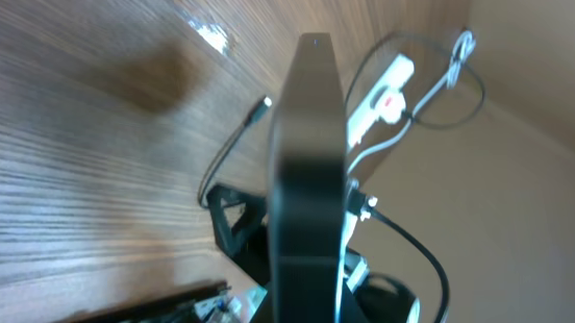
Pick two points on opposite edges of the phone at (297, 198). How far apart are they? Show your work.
Real size ~ 1.2 cm
Edges: (269, 198), (345, 199)
Size in the image = sqrt((345 - 269)**2 + (199 - 198)**2) = 76 px
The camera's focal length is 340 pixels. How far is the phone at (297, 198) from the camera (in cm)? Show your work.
Depth = focal length * real size / size in the image = 340 * 1.2 / 76 = 5.4 cm
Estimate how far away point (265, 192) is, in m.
0.53
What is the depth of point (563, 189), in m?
0.83
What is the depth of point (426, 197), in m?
0.94
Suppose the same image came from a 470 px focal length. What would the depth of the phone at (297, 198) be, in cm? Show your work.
Depth = focal length * real size / size in the image = 470 * 1.2 / 76 = 7.4 cm
